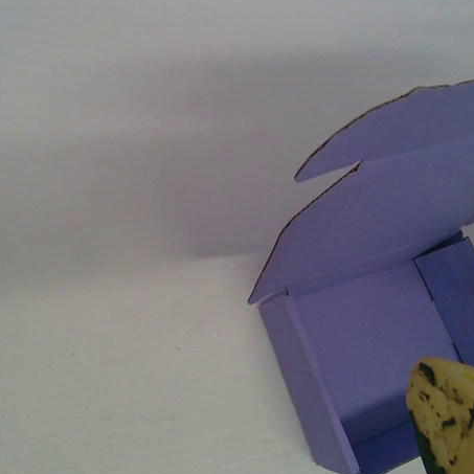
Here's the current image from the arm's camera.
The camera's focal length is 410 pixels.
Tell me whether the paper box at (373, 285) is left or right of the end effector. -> Right
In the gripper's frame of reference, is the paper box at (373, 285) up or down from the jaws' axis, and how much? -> Down by 9.5 cm
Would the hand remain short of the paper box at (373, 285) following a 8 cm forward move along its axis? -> Yes
